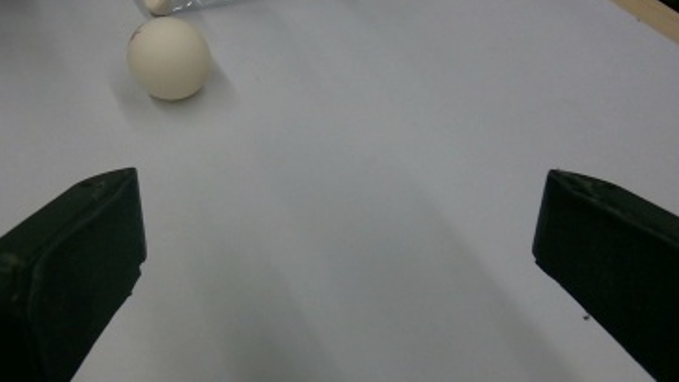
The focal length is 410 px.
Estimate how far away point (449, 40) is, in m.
0.27
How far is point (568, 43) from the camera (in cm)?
28.2
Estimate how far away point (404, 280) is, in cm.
17.1
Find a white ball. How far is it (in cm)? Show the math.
Position in the image: (170, 58)
Edge pixels: (129, 58), (211, 58)
Size in pixels = 211 - 129 = 82 px
Physical size ≈ 3.7 cm
Depth = focal length * physical size / size in pixels = 410 * 3.7 / 82 = 18.5 cm
